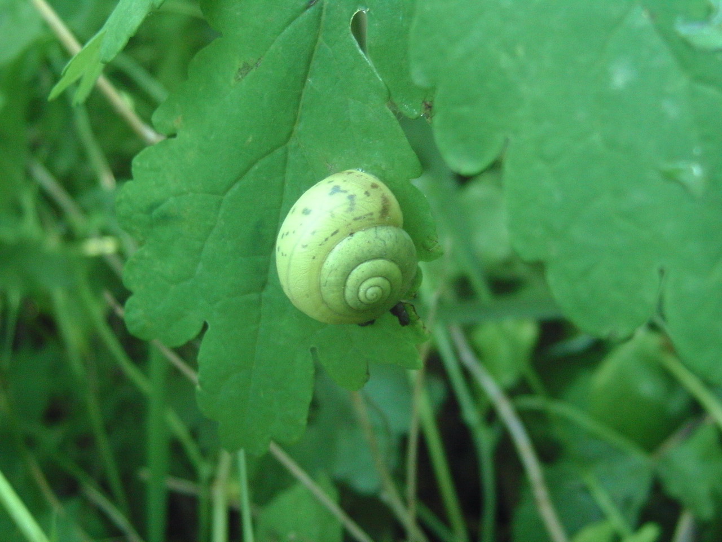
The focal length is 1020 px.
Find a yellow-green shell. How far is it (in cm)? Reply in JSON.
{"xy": [345, 250], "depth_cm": 11.7}
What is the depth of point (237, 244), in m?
0.112
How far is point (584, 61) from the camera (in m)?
0.099
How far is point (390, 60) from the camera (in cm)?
10.8
